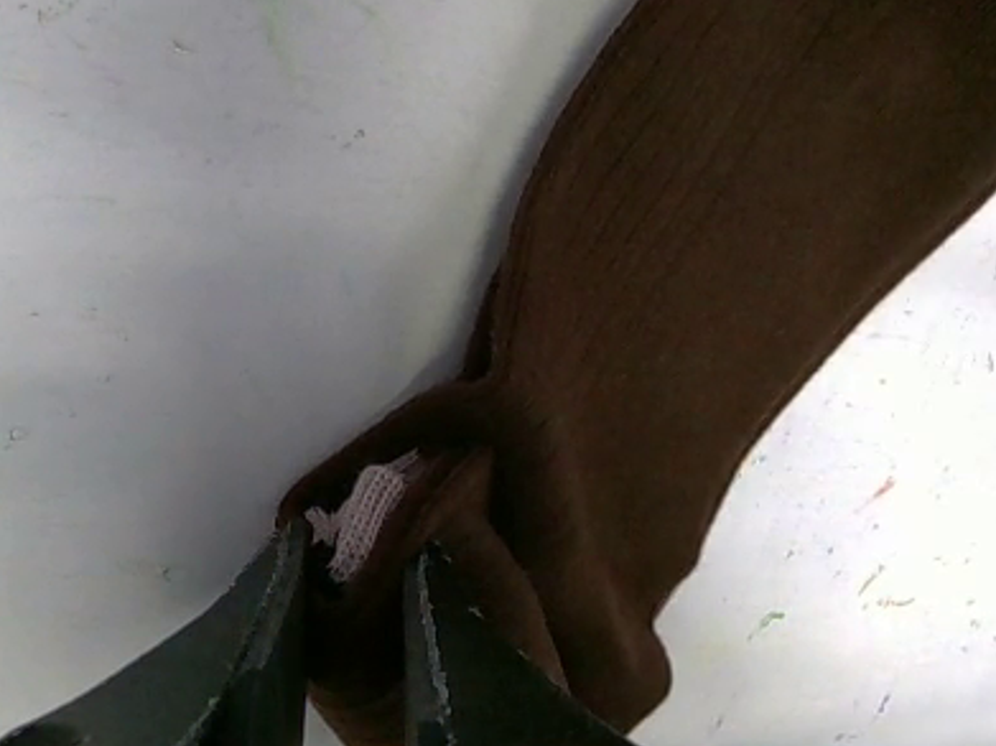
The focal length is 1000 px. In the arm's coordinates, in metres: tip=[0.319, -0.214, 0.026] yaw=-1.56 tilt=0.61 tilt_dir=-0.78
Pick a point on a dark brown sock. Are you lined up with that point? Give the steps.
Dark brown sock: pixel (788, 204)
Going straight down, the gripper lands at: (361, 557)
Gap right in the image ≈ 0.081 m
Gap up in the image ≈ 0.043 m
Image right, in the arm's axes = (cos(yaw), sin(yaw)) = (cos(-1.56), sin(-1.56)) = (0.011, -1.000)
Image up, in the arm's axes = (-sin(yaw), cos(yaw)) = (1.000, 0.011)
Move = gap right * image right + gap up * image up = 0.081 * (0.011, -1.000) + 0.043 * (1.000, 0.011) = (0.044, -0.081) m
Target = tip + move = (0.319, -0.214) + (0.044, -0.081) = (0.363, -0.295) m
Length of the move = sqrt(0.044^2 + (-0.081)^2) = 0.092 m
Lined up (within 0.02 m)? 0.092 >= 0.02, so no
